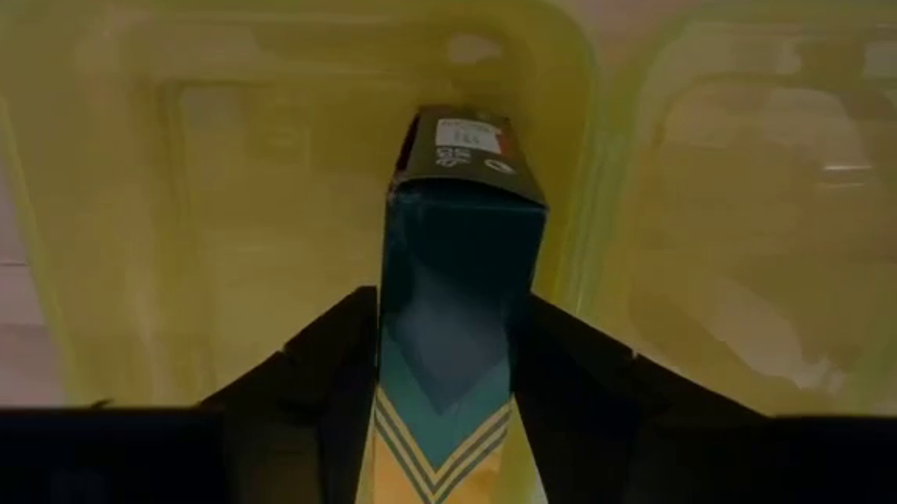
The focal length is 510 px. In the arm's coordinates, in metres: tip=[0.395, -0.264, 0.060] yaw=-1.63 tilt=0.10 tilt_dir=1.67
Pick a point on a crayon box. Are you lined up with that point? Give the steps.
Crayon box: at (456, 255)
Going straight down, the gripper lands at: (451, 315)
Gap right in the picture ≈ 0.000 m
Gap up in the picture ≈ 0.023 m
Picture right, in the arm's axes = (cos(yaw), sin(yaw)) = (cos(-1.63), sin(-1.63)) = (-0.059, -0.998)
Picture up, in the arm's axes = (-sin(yaw), cos(yaw)) = (0.998, -0.059)
Move = gap right × picture right + gap up × picture up = 0.000 × (-0.059, -0.998) + 0.023 × (0.998, -0.059) = (0.023, -0.001) m
Target = tip + move = (0.395, -0.264) + (0.023, -0.001) = (0.418, -0.265) m
Length of the move = √(0.023² + (-0.001)²) = 0.023 m
Lined up (within 0.02 m)? 0.023 ≥ 0.02, so no
